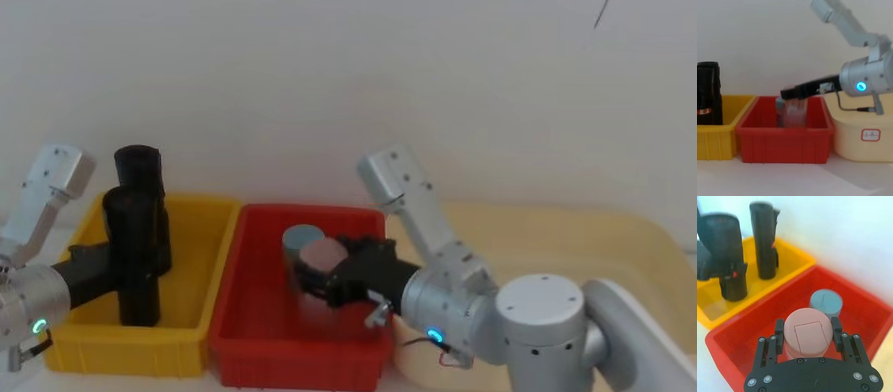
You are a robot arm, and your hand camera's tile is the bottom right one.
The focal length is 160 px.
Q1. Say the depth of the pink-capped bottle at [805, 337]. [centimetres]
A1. 15.5

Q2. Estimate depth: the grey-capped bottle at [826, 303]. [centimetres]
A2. 24.0

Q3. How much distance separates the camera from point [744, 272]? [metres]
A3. 0.291

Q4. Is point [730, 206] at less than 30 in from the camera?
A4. Yes

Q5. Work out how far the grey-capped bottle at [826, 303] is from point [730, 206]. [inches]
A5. 17.4

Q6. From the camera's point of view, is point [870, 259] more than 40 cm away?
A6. No

